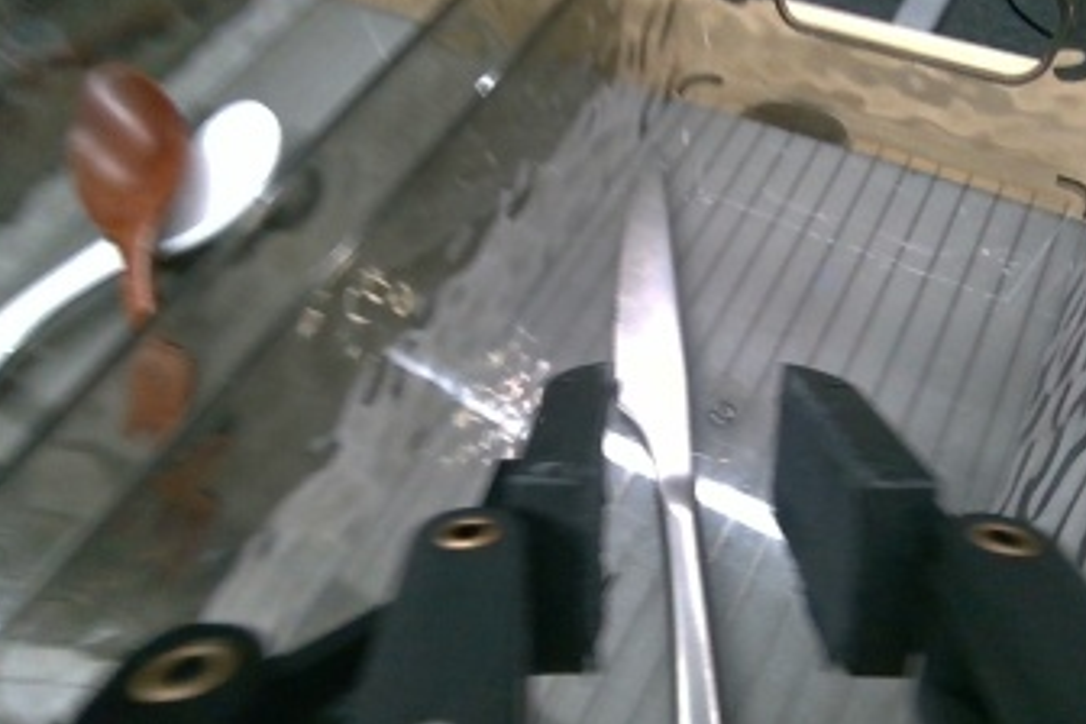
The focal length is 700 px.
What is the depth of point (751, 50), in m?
0.244
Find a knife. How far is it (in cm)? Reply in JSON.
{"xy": [651, 344], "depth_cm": 20.9}
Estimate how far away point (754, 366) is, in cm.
20.7
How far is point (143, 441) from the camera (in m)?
0.151
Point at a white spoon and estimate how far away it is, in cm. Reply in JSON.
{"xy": [237, 143], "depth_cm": 24.1}
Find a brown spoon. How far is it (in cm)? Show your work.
Position in the image: (127, 137)
Edge pixels: (79, 195), (172, 195)
Span in the image = 172 − 79 = 93 px
True span ≈ 3.2 cm
Distance from the camera = focal length × true span ÷ span in the image = 700 × 3.2 ÷ 93 = 24.1 cm
